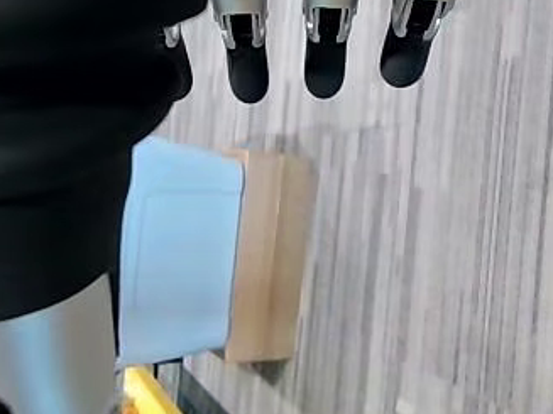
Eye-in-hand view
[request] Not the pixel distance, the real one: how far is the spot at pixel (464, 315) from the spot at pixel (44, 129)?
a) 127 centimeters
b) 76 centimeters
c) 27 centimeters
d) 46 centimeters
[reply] b) 76 centimeters
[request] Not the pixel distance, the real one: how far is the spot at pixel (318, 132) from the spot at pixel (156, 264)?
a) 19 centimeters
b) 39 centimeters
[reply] b) 39 centimeters
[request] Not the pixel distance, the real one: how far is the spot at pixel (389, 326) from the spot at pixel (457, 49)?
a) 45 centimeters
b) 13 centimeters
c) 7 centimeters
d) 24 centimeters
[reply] a) 45 centimeters
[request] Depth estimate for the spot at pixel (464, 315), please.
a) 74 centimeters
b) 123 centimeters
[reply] a) 74 centimeters
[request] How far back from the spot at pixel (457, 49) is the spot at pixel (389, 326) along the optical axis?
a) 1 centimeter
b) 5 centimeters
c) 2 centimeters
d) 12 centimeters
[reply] d) 12 centimeters
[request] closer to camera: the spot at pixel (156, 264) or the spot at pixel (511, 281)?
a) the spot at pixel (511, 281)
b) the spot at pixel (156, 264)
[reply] a) the spot at pixel (511, 281)
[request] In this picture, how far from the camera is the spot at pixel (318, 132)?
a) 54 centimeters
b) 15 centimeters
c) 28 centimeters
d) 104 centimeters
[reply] d) 104 centimeters
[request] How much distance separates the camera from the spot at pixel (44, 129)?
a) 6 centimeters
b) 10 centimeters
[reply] a) 6 centimeters
